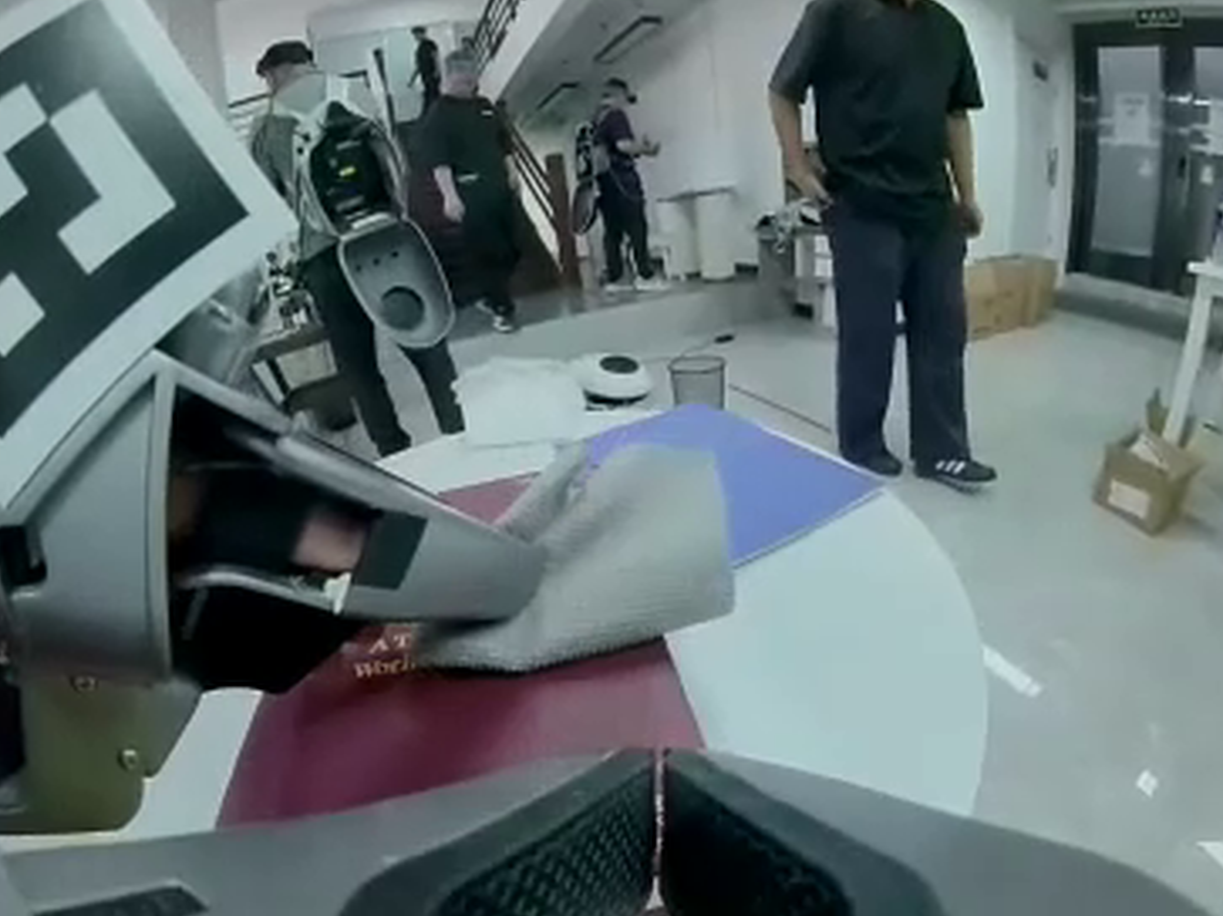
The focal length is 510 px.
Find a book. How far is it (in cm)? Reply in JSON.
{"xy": [456, 708], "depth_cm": 15.4}
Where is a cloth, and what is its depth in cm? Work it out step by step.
Location: (628, 550)
Endpoints: (540, 475), (585, 655)
Span in the image = √((585 - 540)² + (655 - 475)²) = 186 px
Actual span ≈ 6.5 cm
Depth = focal length × actual span / span in the image = 510 × 6.5 / 186 = 17.8 cm
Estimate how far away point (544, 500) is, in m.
0.176
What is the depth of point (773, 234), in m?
3.112
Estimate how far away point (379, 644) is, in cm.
18.0
